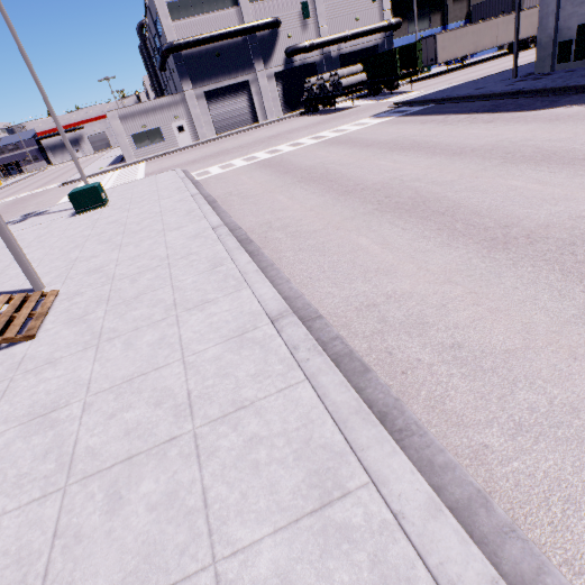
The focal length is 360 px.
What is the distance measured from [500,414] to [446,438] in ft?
1.80

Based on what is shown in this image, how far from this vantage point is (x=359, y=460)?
2971mm

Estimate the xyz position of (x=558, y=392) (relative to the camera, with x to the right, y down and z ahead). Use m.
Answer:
(2.40, 0.89, 3.44)

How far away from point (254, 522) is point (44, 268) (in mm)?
9829

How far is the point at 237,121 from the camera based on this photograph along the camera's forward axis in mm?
38717

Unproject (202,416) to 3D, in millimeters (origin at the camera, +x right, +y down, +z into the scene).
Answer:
(-938, 1263, 3743)

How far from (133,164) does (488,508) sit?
127ft

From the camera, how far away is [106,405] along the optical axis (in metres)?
4.20

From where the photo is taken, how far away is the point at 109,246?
10036 mm

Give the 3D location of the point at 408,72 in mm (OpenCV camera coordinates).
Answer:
(9665, -18606, 29791)

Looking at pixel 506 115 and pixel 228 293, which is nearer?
pixel 228 293

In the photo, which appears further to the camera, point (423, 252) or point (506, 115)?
point (506, 115)

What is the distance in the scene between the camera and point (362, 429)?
126 inches

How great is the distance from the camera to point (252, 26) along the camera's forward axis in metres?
34.2

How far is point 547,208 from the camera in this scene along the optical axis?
6.56 m

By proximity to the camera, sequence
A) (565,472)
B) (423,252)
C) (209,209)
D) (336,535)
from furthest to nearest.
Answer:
(209,209)
(423,252)
(565,472)
(336,535)

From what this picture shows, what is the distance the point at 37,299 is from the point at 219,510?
21.7 ft

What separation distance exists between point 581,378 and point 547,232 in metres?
3.21

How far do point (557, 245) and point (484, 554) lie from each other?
467 cm

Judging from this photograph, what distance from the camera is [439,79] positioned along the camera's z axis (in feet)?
116

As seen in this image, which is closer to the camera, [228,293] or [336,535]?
[336,535]

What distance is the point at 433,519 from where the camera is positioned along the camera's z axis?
2504mm

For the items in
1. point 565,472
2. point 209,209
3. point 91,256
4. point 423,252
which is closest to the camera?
point 565,472
